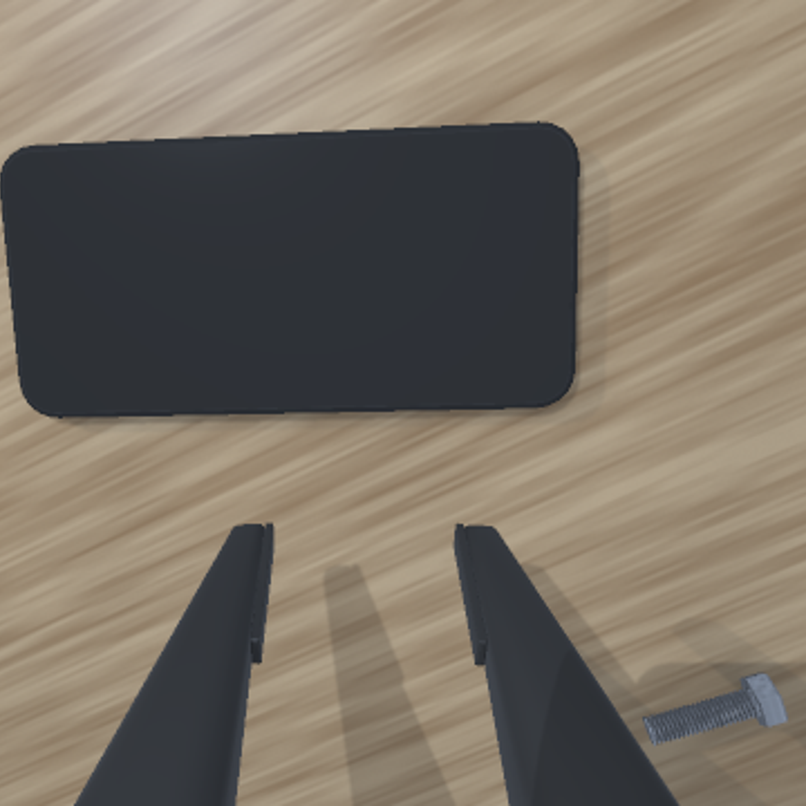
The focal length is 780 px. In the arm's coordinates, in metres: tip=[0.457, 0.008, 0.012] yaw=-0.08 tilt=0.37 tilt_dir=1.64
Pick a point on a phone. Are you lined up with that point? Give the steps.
Phone: pixel (296, 272)
Spot straight below the gripper: (369, 474)
Offset right in the image: about -0.018 m
Offset up in the image: about 0.055 m
Image right, in the arm's axes = (cos(yaw), sin(yaw)) = (cos(-0.08), sin(-0.08)) = (0.997, -0.080)
Image up, in the arm's axes = (-sin(yaw), cos(yaw)) = (0.080, 0.997)
Move = offset right * image right + offset up * image up = -0.018 * (0.997, -0.080) + 0.055 * (0.080, 0.997) = (-0.014, 0.056) m
Goal = tip + move = (0.457, 0.008) + (-0.014, 0.056) = (0.443, 0.064) m
Length of the move = sqrt((-0.014)^2 + 0.056^2) = 0.058 m
Lined up (within 0.02 m)? 0.058 >= 0.02, so no
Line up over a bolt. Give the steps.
Bolt: pixel (722, 710)
Spot straight below the gripper: (369, 474)
Offset right in the image: about 0.095 m
Offset up in the image: about -0.062 m
Image right, in the arm's axes = (cos(yaw), sin(yaw)) = (cos(-0.08), sin(-0.08)) = (0.997, -0.080)
Image up, in the arm's axes = (-sin(yaw), cos(yaw)) = (0.080, 0.997)
Move = offset right * image right + offset up * image up = 0.095 * (0.997, -0.080) + (-0.062) * (0.080, 0.997) = (0.090, -0.069) m
Goal = tip + move = (0.457, 0.008) + (0.090, -0.069) = (0.547, -0.061) m
Length of the move = sqrt(0.090^2 + (-0.069)^2) = 0.113 m
Already lined up (within 0.02 m)? 0.113 >= 0.02, so no
